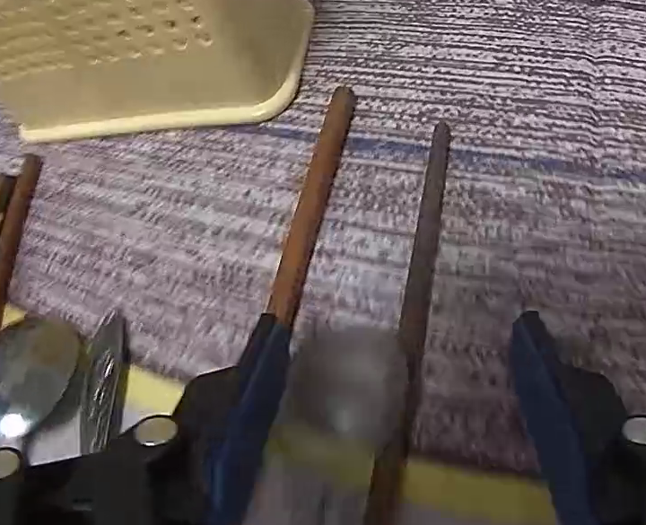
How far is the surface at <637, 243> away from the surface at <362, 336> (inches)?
My estimate is 3.0 inches.
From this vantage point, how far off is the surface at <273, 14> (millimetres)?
Its depth is about 163 millimetres.
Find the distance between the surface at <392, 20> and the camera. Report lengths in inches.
Depth: 7.4 inches.
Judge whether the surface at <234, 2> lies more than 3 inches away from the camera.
Yes.
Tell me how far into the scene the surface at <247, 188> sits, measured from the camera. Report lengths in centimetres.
Roughly 17.1 centimetres from the viewpoint.
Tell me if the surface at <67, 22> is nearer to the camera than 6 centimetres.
No.
